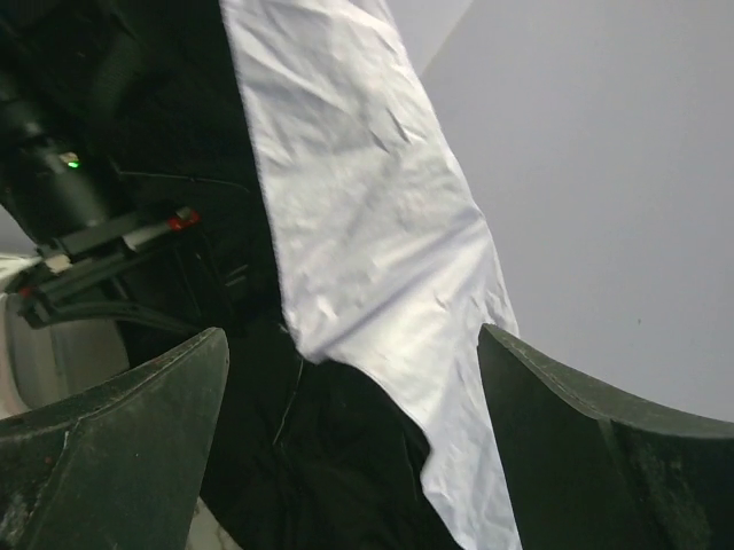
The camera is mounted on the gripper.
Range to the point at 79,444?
0.073 m

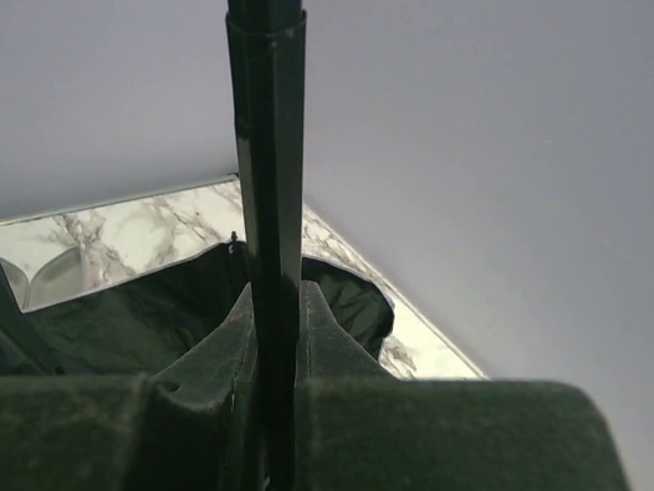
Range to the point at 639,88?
0.443 m

